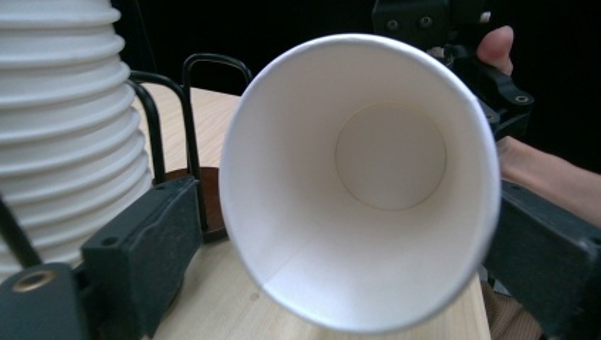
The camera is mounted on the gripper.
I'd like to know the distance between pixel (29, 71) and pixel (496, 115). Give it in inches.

Close to 7.6 inches.

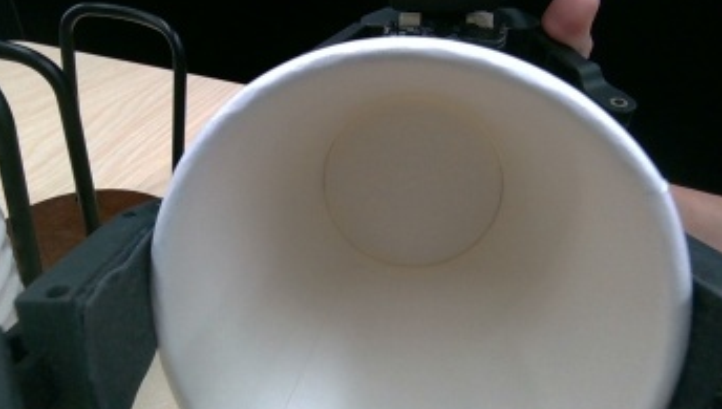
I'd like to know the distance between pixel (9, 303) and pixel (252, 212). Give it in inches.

Close to 4.6 inches.

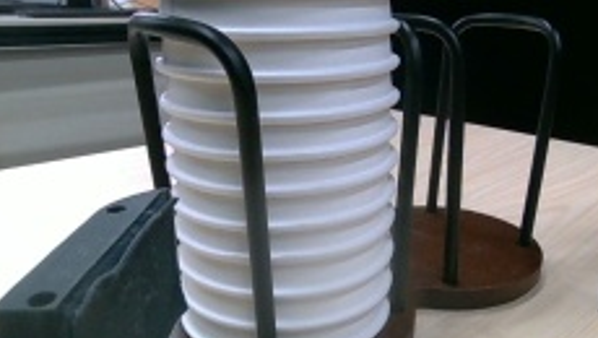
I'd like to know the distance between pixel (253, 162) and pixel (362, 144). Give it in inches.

Close to 1.6 inches.

